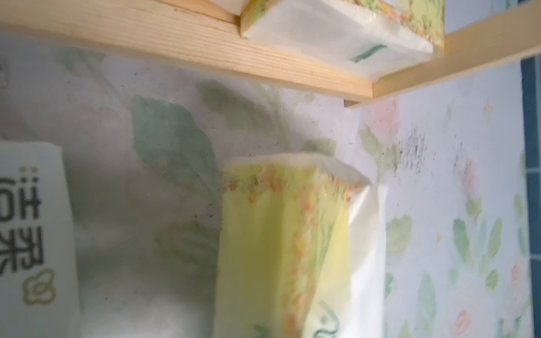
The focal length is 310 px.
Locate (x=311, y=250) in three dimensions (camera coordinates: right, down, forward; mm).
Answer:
(13, 24, 93)

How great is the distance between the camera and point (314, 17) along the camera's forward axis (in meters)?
0.115

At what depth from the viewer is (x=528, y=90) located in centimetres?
44.3

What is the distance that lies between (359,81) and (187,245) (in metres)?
0.124

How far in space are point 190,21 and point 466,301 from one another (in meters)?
0.347

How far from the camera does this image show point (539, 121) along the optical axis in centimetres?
43.4

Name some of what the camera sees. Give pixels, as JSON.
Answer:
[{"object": "soft yellow plastic-wrapped tissue pack", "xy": [277, 245]}]

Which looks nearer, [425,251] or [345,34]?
[345,34]

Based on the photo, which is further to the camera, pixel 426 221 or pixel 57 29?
pixel 426 221

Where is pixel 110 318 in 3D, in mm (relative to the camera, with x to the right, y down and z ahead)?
(-65, 58, 129)

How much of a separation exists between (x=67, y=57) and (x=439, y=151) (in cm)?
28.5

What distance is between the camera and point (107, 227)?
130 mm

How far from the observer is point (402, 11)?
12.6 cm

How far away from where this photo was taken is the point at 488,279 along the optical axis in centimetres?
33.4

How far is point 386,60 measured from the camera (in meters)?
0.149

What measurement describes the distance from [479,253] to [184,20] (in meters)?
0.359

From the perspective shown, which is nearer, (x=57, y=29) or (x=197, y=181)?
(x=57, y=29)

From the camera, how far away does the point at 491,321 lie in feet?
1.098
